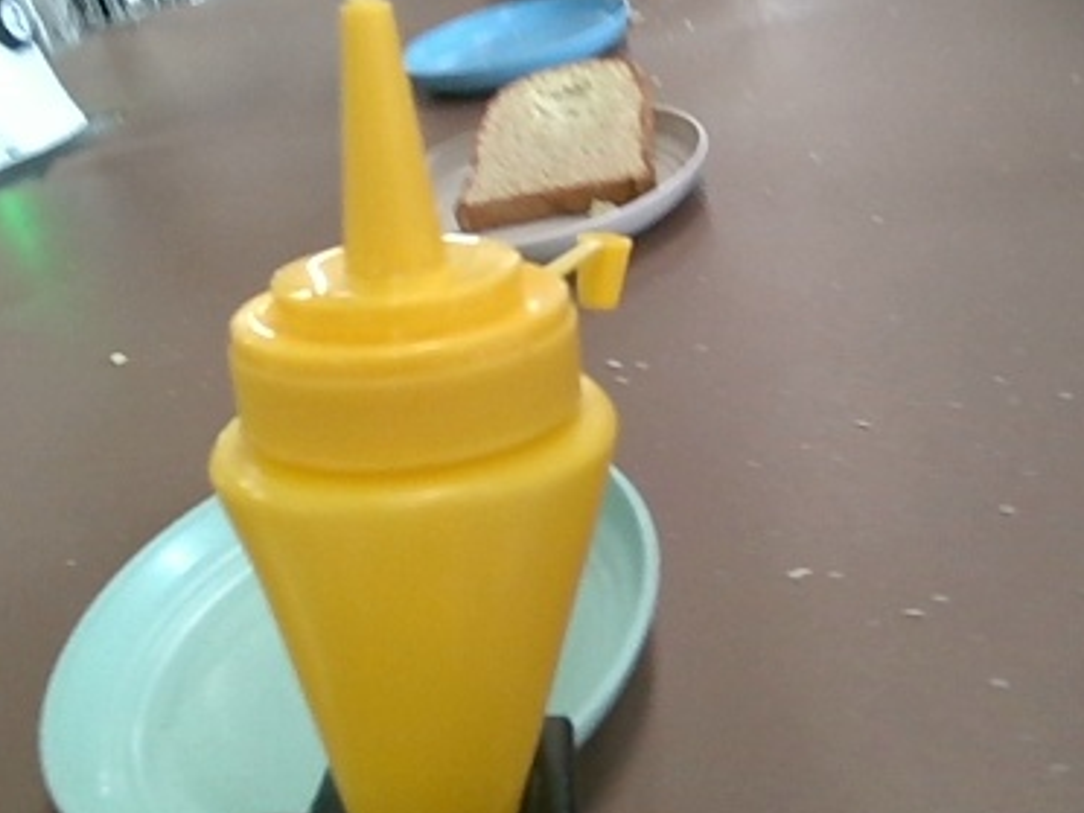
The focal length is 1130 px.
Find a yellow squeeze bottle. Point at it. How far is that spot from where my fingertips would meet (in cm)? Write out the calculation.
Where the fingertips would meet: at (466, 782), depth ≈ 16.4 cm
Yellow squeeze bottle: at (412, 453), depth ≈ 10.2 cm
Ahead = object depth − fingertip depth = 10.2 − 16.4 = -6.2 cm
Right of the fingertips ≈ -0.1 cm
Down from the fingertips ≈ -5.2 cm
Distance = √(ahead² + right² + down²) = √((-6.2)² + (-0.1)² + (-5.2)²) = 8.1 cm
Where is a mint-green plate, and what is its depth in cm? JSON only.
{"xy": [179, 738], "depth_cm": 35.5}
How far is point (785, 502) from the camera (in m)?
0.39
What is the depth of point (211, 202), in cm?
82.6
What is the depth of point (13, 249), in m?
0.84
